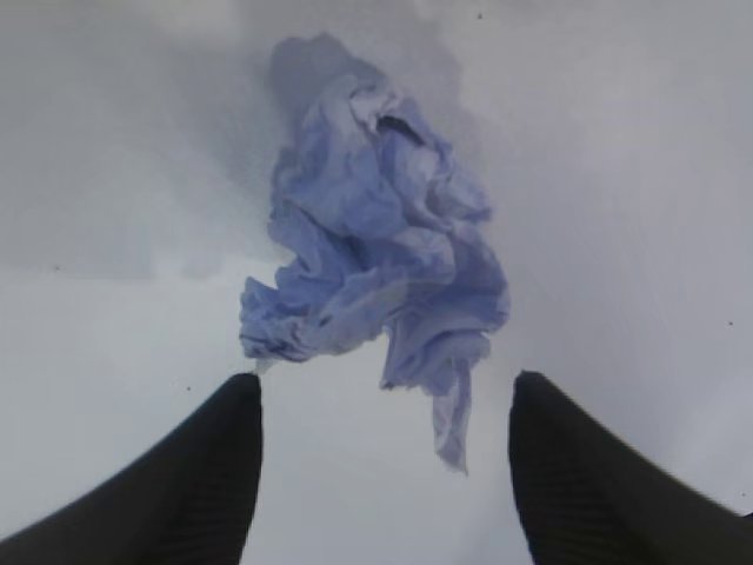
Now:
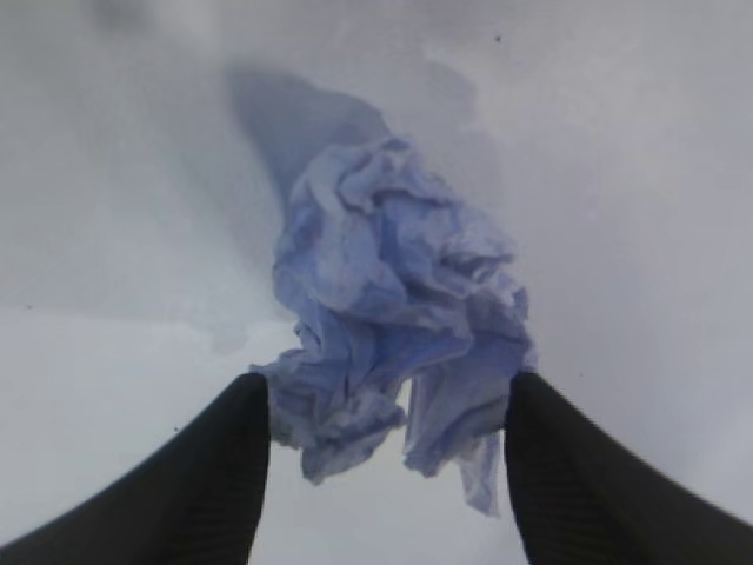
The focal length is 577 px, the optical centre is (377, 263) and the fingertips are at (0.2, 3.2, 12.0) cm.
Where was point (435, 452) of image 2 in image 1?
[408, 373]
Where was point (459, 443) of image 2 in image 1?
[433, 369]
